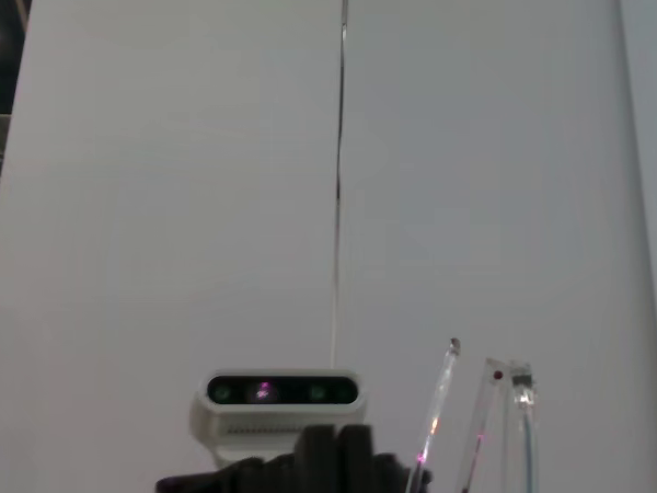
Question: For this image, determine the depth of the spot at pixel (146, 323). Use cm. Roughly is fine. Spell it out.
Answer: seventy-four centimetres

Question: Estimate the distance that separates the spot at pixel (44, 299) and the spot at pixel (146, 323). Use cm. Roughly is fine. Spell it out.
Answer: twelve centimetres

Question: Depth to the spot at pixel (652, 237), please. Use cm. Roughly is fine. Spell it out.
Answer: seventy-five centimetres

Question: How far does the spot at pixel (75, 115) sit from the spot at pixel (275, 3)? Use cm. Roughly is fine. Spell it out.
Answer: twenty-eight centimetres

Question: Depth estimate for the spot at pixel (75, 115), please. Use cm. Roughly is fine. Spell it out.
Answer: eighty centimetres

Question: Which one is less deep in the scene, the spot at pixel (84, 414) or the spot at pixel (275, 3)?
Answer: the spot at pixel (84, 414)

